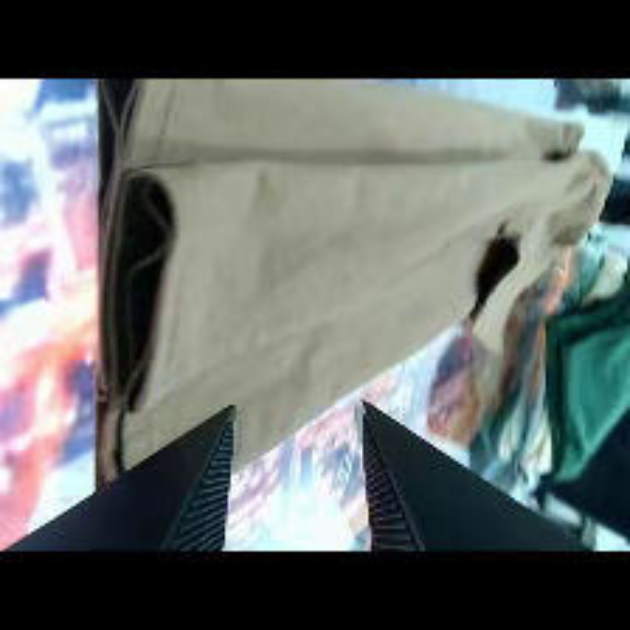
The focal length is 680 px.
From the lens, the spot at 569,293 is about 902 millimeters away.
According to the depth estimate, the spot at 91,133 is 211 millimeters from the camera.
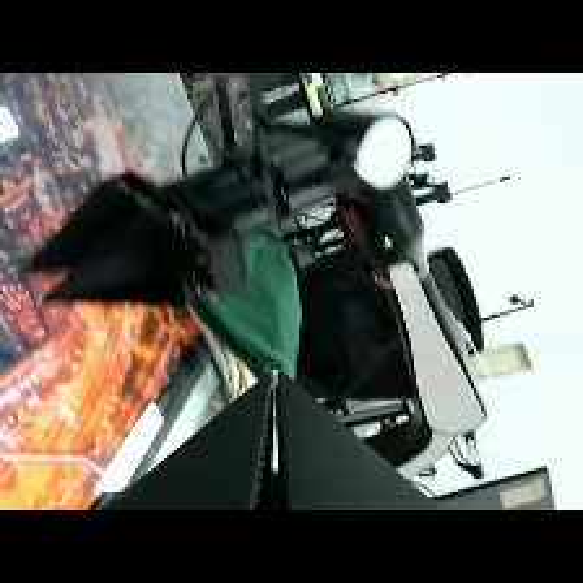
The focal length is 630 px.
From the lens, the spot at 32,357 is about 549 millimeters away.
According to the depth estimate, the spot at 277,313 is 986 millimeters from the camera.
